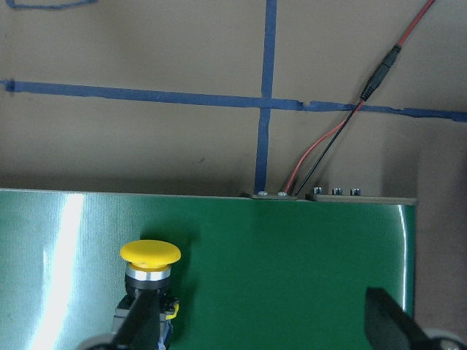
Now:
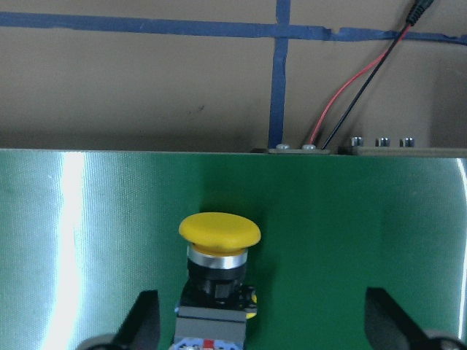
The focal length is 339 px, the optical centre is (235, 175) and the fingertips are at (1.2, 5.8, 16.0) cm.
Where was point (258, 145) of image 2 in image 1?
[246, 190]
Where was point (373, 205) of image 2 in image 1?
[324, 240]
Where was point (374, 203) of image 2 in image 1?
[325, 239]
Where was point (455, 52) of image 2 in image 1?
[400, 121]
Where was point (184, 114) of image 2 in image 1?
[189, 164]
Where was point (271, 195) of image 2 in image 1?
[246, 230]
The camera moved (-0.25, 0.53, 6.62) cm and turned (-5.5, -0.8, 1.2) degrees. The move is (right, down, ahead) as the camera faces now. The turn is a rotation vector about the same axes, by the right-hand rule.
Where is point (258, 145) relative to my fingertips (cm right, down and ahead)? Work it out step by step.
Same point in image 1: (246, 190)
Lens distortion: small
Without the rotation = (246, 190) rotated by (5.5, 0.8, -1.2) degrees = (251, 157)
Shift in y = 157 − 145 = 12 px
Pixels from centre = 157 − 175 = -18 px
Depth = (focal length × move down − pixels from centre × move ahead) ÷ shift = (339 × 0.53 − (-18) × 6.62) ÷ 12 = (179.67 − (-119.16)) ÷ 12 = 298.83 ÷ 12 = 24.9 cm
Right of the camera = (x − centre x) × depth ÷ focal length = (258 − 235) × 24.9 ÷ 339 = 1.7 cm
Down from the camera = (y − centre y) × depth ÷ focal length = (145 − 175) × 24.9 ÷ 339 = -2.2 cm
From the fingertips = (right, down, depth) − fingertips = (1.7, -2.2, 24.9) − (1.2, 5.8, 16.0) = (0.5, -8.0, 8.9) cm
Between the fingers? no
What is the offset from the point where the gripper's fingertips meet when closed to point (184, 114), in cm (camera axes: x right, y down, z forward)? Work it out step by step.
Same point in image 1: (189, 164)
Lens distortion: small
Without the rotation = (189, 164) rotated by (5.5, 0.8, -1.2) degrees = (193, 132)
Shift in y = 132 − 114 = 18 px
Pixels from centre = 132 − 175 = -43 px
Depth = (focal length × move down − pixels from centre × move ahead) ÷ shift = (339 × 0.53 − (-43) × 6.62) ÷ 18 = (179.67 − (-284.66)) ÷ 18 = 464.33 ÷ 18 = 25.8 cm
Right of the camera = (x − centre x) × depth ÷ focal length = (184 − 235) × 25.8 ÷ 339 = -3.9 cm
Down from the camera = (y − centre y) × depth ÷ focal length = (114 − 175) × 25.8 ÷ 339 = -4.6 cm
From the fingertips = (right, down, depth) − fingertips = (-3.9, -4.6, 25.8) − (1.2, 5.8, 16.0) = (-5.1, -10.4, 9.8) cm
Between the fingers? no
